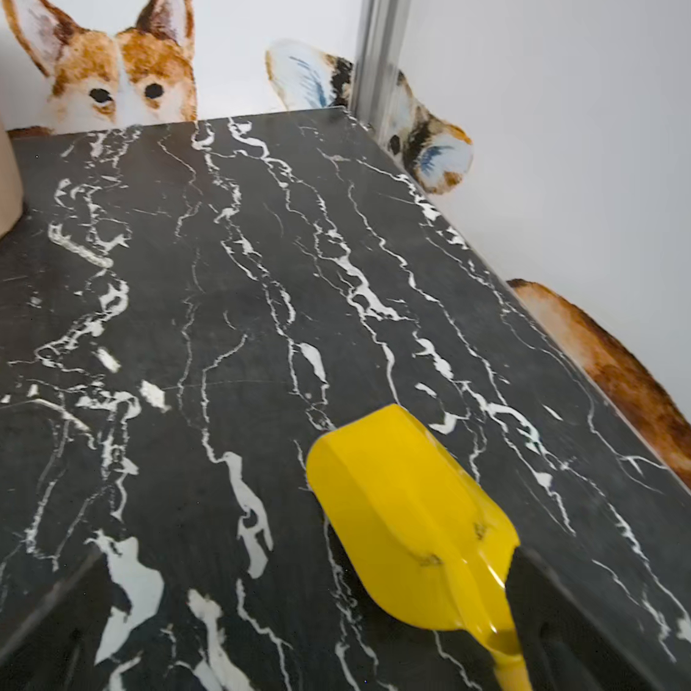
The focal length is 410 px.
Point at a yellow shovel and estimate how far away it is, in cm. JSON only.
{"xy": [427, 534], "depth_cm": 15.5}
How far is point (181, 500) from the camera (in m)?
0.183
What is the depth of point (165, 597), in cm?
16.1
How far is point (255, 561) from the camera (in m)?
0.171
